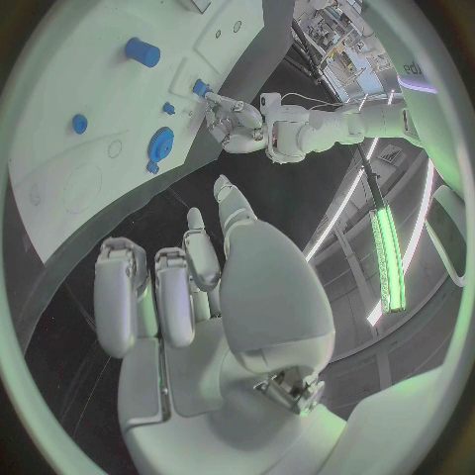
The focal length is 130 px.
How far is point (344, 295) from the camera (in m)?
2.124
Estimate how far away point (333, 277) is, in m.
2.375
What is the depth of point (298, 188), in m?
1.063
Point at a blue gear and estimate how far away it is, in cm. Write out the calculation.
Pixel: (160, 143)
Endpoints: (153, 160), (168, 129)
Span in the image = √((168 - 153)² + (160 - 129)²) = 34 px
True span ≈ 5.5 cm
Distance = focal length × true span / span in the image = 130 × 5.5 / 34 = 21.0 cm
